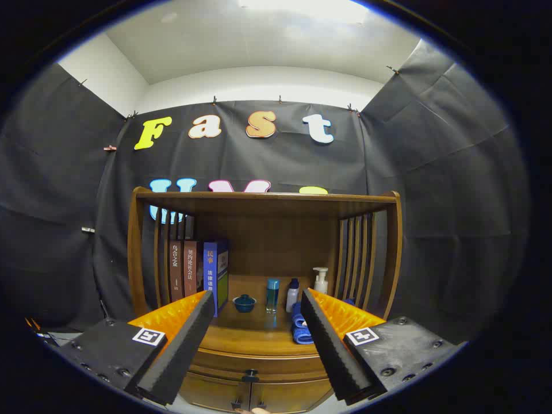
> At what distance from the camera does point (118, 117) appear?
99.1 centimeters.
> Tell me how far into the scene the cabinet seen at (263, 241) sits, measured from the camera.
68.1 centimeters.
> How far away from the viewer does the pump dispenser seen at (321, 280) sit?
56.9 centimeters.
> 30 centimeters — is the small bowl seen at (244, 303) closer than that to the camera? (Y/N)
N.
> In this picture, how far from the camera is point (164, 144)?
107.4 centimeters.
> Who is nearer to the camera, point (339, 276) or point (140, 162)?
Point (339, 276).
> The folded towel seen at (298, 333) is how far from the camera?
35.4 centimeters.
